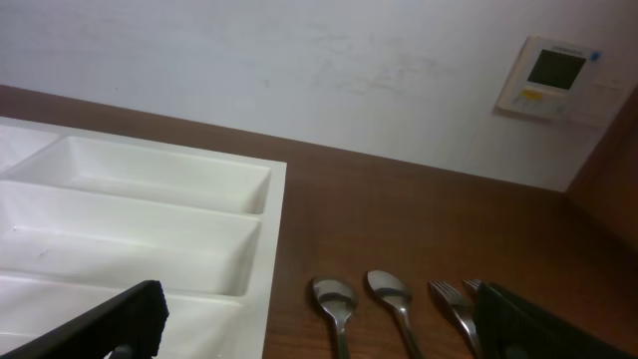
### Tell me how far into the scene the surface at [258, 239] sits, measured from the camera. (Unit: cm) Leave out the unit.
29.1

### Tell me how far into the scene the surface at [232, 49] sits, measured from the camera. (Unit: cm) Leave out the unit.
55.0

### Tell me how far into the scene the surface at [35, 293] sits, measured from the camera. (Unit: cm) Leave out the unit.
21.7

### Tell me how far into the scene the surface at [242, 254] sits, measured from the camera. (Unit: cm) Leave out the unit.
32.2

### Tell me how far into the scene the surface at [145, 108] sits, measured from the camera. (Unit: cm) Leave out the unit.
60.2

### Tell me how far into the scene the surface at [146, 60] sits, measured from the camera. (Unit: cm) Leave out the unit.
56.0

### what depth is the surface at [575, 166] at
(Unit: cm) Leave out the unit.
64.8

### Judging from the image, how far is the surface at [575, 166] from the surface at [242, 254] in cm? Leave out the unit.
68.9

